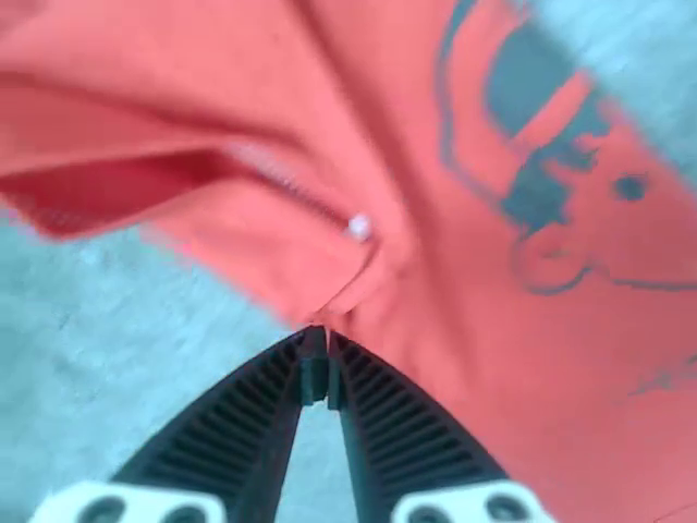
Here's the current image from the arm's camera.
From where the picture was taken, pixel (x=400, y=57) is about 14.3cm away.
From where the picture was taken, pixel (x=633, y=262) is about 17.7cm away.
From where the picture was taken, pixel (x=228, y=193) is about 15.5cm away.
